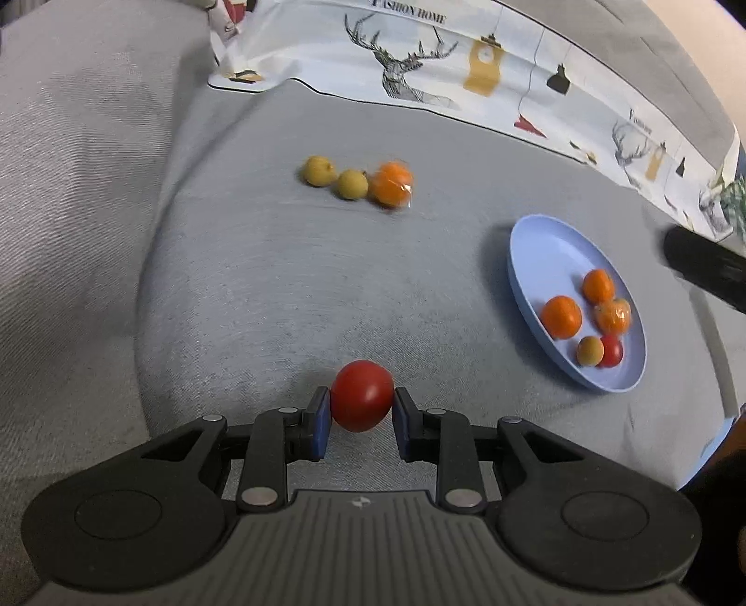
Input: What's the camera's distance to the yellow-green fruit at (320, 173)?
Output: 27.0 cm
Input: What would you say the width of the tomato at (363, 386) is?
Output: 2.7 cm
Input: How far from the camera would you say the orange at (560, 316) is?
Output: 25.7 cm
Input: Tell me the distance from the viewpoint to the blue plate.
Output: 32.8 cm
